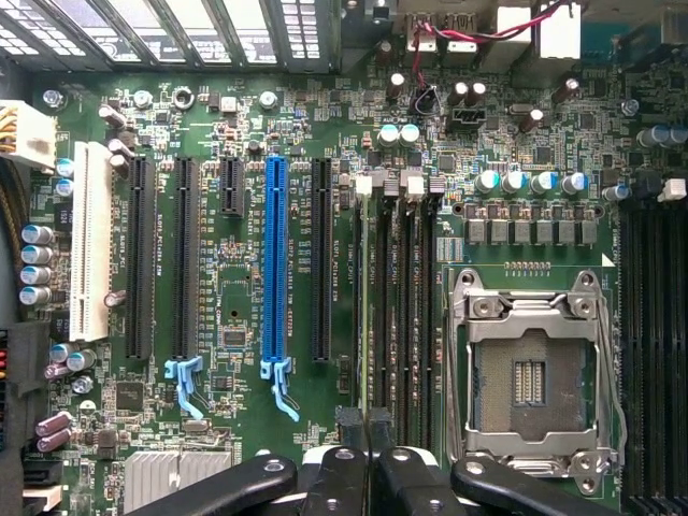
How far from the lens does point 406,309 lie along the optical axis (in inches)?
7.59

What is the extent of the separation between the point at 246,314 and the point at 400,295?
0.071m

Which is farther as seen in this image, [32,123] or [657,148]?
[657,148]

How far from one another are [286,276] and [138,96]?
10.9 centimetres

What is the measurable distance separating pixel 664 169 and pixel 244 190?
198 mm

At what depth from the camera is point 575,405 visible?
0.192 m

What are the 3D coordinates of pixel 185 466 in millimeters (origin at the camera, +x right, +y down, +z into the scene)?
(-69, 89, 184)

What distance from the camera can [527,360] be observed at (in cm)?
19.2

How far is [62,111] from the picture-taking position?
19.5cm

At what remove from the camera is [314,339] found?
7.41 inches

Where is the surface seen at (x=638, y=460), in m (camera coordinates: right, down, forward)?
(0.134, 0.090, 0.190)

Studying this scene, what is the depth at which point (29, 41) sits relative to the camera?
173mm

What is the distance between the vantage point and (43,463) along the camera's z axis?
0.610ft

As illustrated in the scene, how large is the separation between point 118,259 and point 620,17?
0.247 metres

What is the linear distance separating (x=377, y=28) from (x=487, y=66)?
0.172 ft

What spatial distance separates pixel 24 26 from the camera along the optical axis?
163 millimetres

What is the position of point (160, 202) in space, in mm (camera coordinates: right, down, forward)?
(-84, -28, 195)

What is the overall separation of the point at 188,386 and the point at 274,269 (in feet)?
0.202

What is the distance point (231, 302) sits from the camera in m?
0.194
